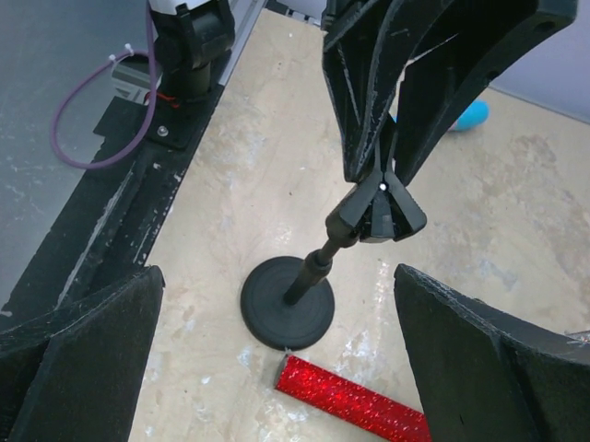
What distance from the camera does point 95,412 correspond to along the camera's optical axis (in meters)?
0.094

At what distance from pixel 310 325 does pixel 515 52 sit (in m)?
0.339

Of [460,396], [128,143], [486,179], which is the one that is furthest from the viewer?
[486,179]

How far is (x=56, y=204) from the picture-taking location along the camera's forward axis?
45.0 cm

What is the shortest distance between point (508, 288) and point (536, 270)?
61mm

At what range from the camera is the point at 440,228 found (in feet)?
1.837

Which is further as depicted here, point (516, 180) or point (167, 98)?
point (516, 180)

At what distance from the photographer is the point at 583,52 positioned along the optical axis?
677 mm

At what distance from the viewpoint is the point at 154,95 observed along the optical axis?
20.59 inches

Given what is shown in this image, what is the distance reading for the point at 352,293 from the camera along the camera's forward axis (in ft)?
1.613

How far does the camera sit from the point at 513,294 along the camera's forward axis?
54.1 cm

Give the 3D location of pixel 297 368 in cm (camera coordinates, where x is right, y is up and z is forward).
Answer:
(0.2, -15.1, 40.6)

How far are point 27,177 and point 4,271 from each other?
0.115 m

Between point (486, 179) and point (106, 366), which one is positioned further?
point (486, 179)

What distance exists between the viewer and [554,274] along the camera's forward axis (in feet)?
1.865

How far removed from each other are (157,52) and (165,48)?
22 mm

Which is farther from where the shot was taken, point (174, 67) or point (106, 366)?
point (174, 67)

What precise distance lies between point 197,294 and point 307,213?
0.174 meters

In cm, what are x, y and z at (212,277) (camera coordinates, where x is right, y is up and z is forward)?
(-9.6, -6.6, 46.2)

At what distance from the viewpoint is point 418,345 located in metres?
0.124

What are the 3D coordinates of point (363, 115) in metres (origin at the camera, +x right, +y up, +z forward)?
(0.036, 0.056, 0.214)

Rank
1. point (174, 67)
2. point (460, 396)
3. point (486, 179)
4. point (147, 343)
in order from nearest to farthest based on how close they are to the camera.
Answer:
point (460, 396) < point (147, 343) < point (174, 67) < point (486, 179)
